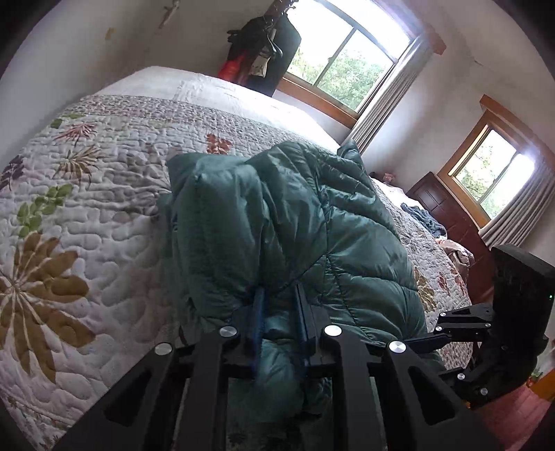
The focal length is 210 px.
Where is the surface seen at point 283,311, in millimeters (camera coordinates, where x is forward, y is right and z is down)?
(118, 4, 44)

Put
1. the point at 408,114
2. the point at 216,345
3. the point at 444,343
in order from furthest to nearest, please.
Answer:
the point at 408,114 > the point at 444,343 > the point at 216,345

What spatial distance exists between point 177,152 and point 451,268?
85.9 centimetres

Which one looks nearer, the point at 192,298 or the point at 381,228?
the point at 192,298

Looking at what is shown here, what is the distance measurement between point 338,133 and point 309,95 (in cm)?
58.3

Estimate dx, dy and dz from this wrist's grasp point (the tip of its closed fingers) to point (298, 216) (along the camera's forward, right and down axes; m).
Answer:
(0.003, 0.014, -0.047)

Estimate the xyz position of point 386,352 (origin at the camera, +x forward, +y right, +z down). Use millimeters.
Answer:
(60, 39, 42)

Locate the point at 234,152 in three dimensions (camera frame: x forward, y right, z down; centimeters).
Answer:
(37.3, -7.9, -15.8)

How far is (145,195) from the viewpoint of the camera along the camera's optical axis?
8.12 inches

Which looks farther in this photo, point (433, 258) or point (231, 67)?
point (231, 67)

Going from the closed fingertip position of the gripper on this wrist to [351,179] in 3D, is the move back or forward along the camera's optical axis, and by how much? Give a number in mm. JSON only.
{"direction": "forward", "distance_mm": 37}

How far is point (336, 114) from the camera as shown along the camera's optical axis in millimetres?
2024

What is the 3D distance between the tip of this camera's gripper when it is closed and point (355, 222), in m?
0.074

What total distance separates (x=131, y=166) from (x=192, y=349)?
26.2 centimetres

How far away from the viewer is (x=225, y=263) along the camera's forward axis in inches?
4.67

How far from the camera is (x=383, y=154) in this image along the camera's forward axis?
2.546 meters

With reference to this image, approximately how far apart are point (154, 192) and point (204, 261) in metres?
0.154

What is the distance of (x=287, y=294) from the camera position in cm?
12.3

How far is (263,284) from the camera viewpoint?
124 mm

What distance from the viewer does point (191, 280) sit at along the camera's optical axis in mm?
119

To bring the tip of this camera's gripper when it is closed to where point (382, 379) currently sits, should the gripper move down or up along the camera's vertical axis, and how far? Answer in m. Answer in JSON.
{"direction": "down", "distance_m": 0.017}

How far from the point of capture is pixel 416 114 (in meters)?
2.053

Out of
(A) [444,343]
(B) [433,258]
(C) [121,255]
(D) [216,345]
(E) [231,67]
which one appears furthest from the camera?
(E) [231,67]

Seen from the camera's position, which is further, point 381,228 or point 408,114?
point 408,114

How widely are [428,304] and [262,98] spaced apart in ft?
3.654

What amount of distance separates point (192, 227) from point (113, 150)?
0.806ft

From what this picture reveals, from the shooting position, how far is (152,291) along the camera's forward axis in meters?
0.150
